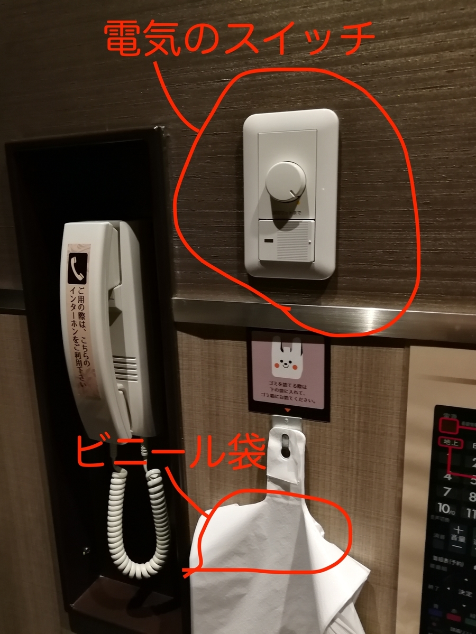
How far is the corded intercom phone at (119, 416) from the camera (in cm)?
50.5
